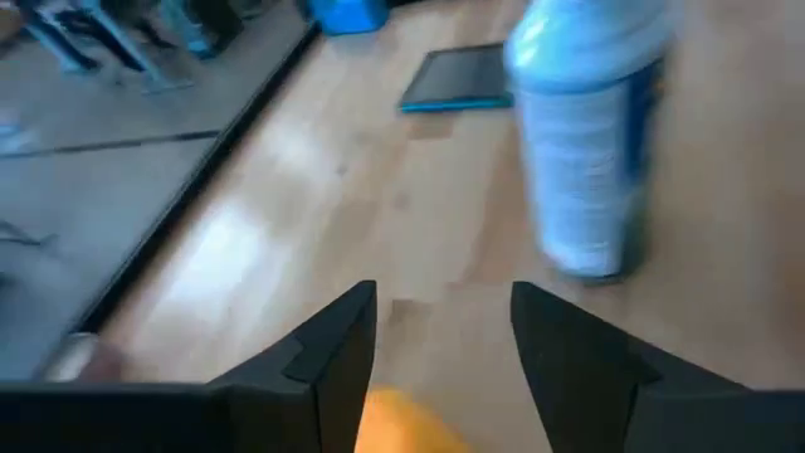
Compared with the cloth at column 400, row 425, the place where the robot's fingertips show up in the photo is higher.
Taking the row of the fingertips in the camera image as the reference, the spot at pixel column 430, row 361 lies below it.
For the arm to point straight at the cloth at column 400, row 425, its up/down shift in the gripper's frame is 116 mm down.
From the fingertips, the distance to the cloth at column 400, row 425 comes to 136 mm.
